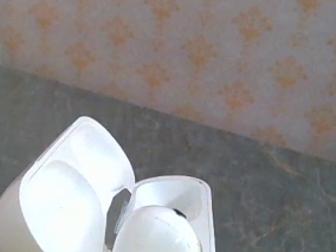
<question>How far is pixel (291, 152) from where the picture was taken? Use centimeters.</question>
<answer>71.2cm</answer>
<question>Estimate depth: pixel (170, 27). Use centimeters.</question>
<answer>74.2cm</answer>
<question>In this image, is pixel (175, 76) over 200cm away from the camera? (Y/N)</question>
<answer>N</answer>
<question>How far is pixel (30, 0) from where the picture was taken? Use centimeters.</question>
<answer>79.9cm</answer>
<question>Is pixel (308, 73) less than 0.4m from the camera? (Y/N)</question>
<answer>N</answer>
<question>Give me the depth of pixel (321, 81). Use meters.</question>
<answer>0.709m</answer>
